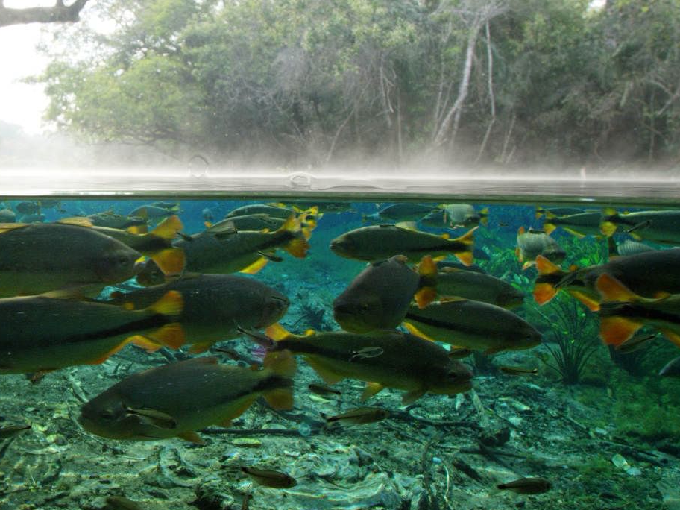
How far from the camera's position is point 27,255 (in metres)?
2.23

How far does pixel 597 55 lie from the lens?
1303cm

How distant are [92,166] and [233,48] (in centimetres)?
480

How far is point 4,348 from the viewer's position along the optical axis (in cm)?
190

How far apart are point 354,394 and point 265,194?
12.9 ft

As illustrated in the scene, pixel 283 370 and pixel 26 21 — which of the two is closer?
pixel 283 370

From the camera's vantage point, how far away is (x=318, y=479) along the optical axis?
13.9ft

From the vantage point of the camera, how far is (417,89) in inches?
502

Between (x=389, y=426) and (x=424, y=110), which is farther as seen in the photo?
(x=424, y=110)

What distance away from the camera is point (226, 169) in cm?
1243

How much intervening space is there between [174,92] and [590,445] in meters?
10.3

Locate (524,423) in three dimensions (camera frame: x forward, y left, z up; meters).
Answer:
(6.98, -1.95, -1.88)

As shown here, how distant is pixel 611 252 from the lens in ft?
21.0

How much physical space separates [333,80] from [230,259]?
387 inches

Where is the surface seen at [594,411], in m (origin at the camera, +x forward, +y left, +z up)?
(7.76, -2.95, -1.89)

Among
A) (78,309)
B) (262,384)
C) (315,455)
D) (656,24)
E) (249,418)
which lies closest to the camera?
(78,309)

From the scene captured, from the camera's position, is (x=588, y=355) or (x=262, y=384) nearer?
(x=262, y=384)

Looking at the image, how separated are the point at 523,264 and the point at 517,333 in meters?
3.47

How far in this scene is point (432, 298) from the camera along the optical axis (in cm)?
339

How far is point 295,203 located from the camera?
9453mm

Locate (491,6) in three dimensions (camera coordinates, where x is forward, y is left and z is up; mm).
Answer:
(12887, -3019, 5280)

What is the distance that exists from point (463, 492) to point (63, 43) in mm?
13662

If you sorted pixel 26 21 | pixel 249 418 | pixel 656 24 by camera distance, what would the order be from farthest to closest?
1. pixel 656 24
2. pixel 26 21
3. pixel 249 418
